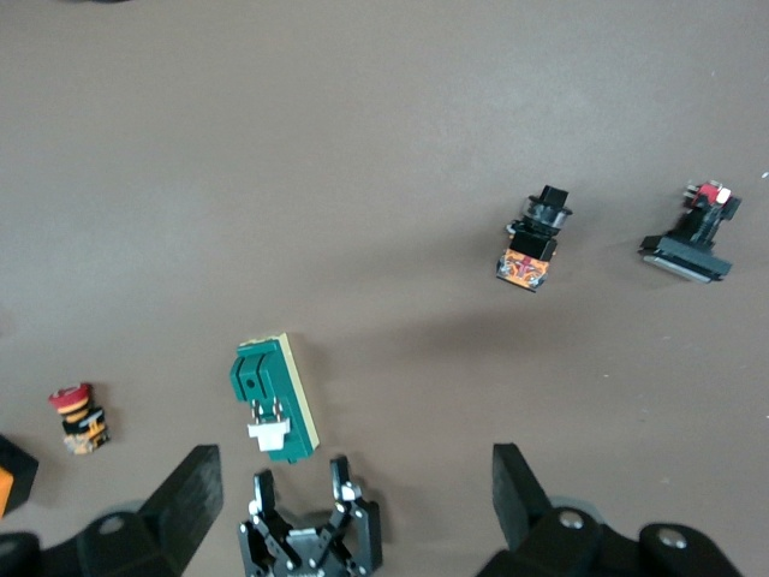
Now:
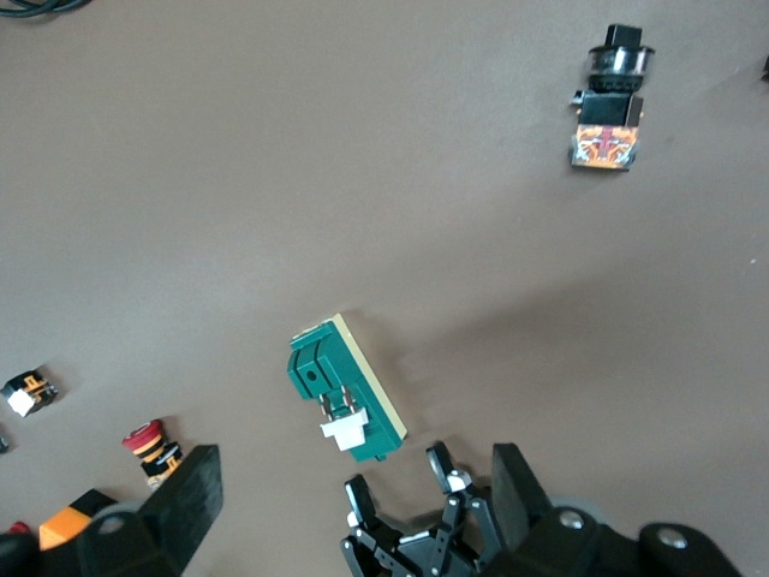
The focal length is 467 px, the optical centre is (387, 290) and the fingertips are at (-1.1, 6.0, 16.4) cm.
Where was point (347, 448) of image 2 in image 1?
[266, 450]
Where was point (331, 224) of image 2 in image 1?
[296, 258]
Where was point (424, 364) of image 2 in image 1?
[347, 391]
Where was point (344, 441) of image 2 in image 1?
[265, 444]
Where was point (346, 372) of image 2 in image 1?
[281, 385]
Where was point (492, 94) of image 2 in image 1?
[452, 199]
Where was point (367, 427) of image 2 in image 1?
[287, 435]
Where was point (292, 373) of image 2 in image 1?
[234, 377]
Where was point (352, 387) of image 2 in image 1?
[282, 399]
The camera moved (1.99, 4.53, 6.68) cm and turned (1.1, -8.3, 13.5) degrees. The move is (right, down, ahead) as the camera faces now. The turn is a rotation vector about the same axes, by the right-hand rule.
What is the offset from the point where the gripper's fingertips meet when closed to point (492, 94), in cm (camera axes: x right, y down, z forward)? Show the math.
In image 1: (452, 199)
Lens distortion: small
With the camera's turn undone = (452, 199) rotated by (-1.1, 8.3, -13.5) degrees = (499, 185)
Disparity in y = 185 - 94 = 91 px
Pixels from centre = 185 - 290 = -105 px
Depth = (focal length * move down - pixels from centre * move ahead) / disparity = (467 * 4.53 - (-105) * 6.68) / 91 = (2115.51 - (-701.4)) / 91 = 2816.91 / 91 = 31.0 cm
Right of the camera = (x - centre x) * depth / focal length = (492 - 387) * 31.0 / 467 = 7.0 cm
Down from the camera = (y - centre y) * depth / focal length = (94 - 290) * 31.0 / 467 = -13.0 cm
From the fingertips = (right, down, depth) - fingertips = (7.0, -13.0, 31.0) - (-1.1, 6.0, 16.4) = (8.1, -19.0, 14.6) cm
Is that point where the fingertips would close? no
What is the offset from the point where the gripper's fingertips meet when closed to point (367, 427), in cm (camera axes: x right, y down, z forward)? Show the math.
In image 1: (287, 435)
Lens distortion: small
With the camera's turn undone = (287, 435) rotated by (-1.1, 8.3, -13.5) degrees = (392, 454)
Disparity in y = 454 - 427 = 27 px
Pixels from centre = 454 - 290 = 164 px
Depth = (focal length * move down - pixels from centre * move ahead) / disparity = (467 * 4.53 - 164 * 6.68) / 27 = (2115.51 - 1095.52) / 27 = 1019.99 / 27 = 37.8 cm
Right of the camera = (x - centre x) * depth / focal length = (367 - 387) * 37.8 / 467 = -1.6 cm
Down from the camera = (y - centre y) * depth / focal length = (427 - 290) * 37.8 / 467 = 11.1 cm
From the fingertips = (right, down, depth) - fingertips = (-1.6, 11.1, 37.8) - (-1.1, 6.0, 16.4) = (-0.5, 5.1, 21.4) cm
Is that point where the fingertips would close? no
